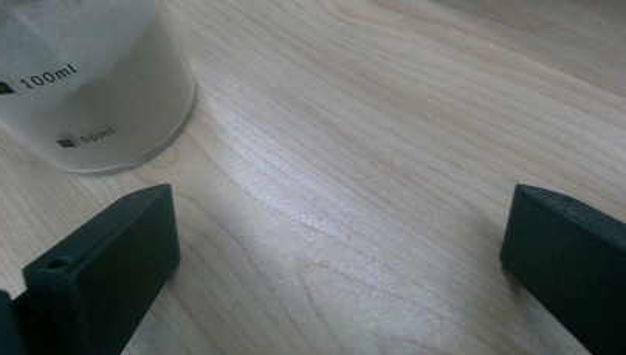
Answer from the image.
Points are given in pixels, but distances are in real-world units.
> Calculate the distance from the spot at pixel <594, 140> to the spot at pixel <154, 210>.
12.6 cm.
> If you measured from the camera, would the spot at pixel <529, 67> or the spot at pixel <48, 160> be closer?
The spot at pixel <48, 160>.
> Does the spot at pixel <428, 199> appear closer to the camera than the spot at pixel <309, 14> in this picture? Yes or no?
Yes.
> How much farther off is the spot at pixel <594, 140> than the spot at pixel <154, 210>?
3.7 cm.
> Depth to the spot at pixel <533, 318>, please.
8.0 cm.
